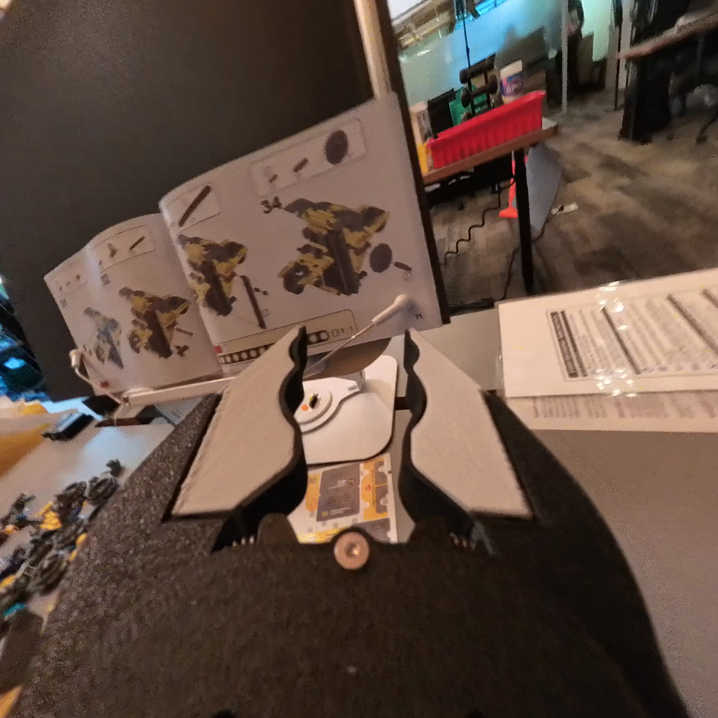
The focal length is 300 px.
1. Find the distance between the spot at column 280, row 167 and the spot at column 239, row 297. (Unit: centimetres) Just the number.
8.5
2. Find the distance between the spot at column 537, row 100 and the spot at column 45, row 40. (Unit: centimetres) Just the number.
138.5
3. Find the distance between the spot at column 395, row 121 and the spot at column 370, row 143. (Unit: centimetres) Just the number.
1.6
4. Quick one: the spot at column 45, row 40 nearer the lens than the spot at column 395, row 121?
No.
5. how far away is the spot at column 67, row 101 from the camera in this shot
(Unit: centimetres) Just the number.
22.0
